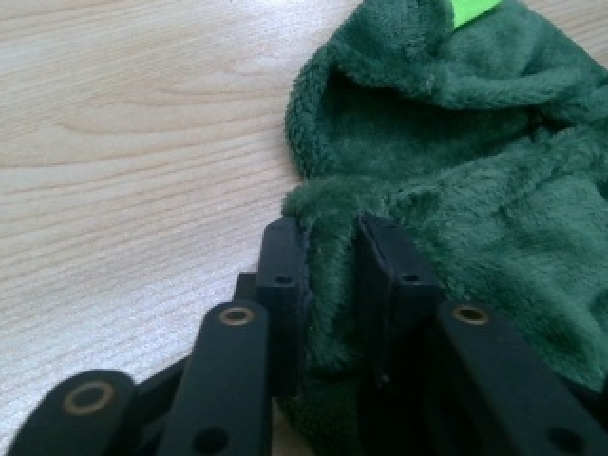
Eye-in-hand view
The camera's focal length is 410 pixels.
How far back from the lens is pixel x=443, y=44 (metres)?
~0.120 m.

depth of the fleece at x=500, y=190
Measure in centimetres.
~9.9 cm.

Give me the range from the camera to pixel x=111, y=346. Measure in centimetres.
~10.0 cm.

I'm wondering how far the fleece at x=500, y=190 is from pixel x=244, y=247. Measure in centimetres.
~6.7 cm.

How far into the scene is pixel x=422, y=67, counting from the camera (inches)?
~4.6 in.

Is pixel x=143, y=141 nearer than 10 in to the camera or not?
Yes.

